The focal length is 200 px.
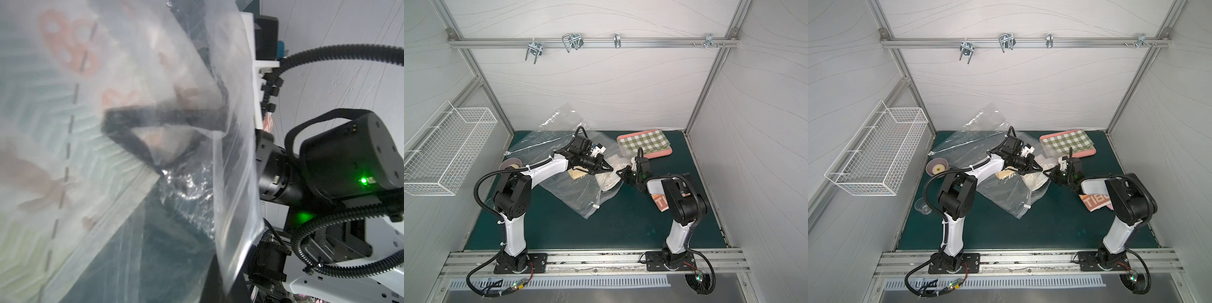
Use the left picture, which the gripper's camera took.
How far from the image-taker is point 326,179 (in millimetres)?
162

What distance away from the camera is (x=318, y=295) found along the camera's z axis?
13.52 inches

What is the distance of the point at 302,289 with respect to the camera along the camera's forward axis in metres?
0.357

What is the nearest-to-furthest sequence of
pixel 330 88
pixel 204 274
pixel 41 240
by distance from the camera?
pixel 41 240, pixel 204 274, pixel 330 88

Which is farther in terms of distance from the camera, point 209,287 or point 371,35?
point 371,35

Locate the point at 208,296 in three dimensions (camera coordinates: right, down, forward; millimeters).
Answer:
(3, 47, 68)

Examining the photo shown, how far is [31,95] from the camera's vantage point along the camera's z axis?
0.379ft

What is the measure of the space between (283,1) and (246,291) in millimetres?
584

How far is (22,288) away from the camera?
0.408 ft

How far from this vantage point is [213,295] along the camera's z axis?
0.068 m

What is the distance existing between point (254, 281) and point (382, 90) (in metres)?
0.509

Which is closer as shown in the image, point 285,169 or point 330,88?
point 285,169

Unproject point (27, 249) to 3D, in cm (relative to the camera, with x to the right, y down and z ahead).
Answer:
(-9.8, 5.2, 12.5)

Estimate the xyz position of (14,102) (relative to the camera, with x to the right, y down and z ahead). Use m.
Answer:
(-0.093, -0.023, 0.112)

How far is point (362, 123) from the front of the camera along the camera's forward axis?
5.59 inches

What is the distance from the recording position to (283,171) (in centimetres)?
17.3

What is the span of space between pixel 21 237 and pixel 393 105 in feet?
2.136

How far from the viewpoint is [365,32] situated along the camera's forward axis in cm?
40.7

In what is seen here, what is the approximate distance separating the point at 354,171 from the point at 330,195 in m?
0.030

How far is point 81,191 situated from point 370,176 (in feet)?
0.673

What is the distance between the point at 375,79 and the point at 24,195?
2.030 feet

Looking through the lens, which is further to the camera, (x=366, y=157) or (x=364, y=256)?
(x=364, y=256)

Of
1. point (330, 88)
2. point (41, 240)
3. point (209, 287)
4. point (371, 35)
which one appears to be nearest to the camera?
point (209, 287)
